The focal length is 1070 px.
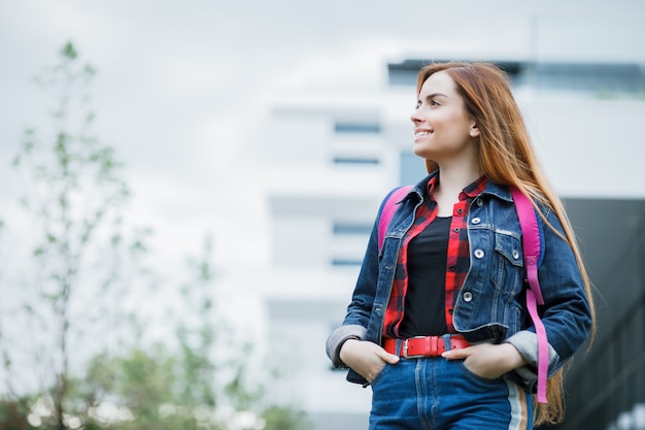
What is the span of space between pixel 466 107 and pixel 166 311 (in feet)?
36.9

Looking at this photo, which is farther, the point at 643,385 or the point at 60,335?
the point at 643,385

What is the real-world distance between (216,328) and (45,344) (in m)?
12.5

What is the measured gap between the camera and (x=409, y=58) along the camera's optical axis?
34156 millimetres

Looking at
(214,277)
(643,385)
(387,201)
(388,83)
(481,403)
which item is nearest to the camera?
(481,403)

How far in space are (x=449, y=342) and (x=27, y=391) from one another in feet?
20.1

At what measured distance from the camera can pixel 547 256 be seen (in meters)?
2.50

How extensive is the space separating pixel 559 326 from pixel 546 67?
682cm

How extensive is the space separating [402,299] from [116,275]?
6.00 m

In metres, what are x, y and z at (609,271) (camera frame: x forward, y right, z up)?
(12.76, 3.42, -0.67)

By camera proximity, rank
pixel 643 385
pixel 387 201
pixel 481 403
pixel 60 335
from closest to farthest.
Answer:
pixel 481 403
pixel 387 201
pixel 60 335
pixel 643 385

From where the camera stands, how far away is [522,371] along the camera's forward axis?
7.83 ft

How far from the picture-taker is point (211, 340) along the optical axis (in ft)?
65.2

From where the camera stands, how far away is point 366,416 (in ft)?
88.7

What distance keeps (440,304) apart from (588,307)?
336 millimetres

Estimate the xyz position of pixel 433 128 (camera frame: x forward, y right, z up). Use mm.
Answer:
(2670, 276, 216)

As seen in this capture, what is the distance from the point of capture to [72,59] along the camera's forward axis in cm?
830

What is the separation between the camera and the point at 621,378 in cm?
1241

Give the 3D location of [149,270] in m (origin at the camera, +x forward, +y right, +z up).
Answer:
(8.51, -1.37, -0.44)

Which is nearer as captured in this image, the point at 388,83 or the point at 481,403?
the point at 481,403

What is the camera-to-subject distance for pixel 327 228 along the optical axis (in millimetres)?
33312

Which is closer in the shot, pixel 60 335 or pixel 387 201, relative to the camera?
pixel 387 201

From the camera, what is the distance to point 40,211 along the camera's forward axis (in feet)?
25.8
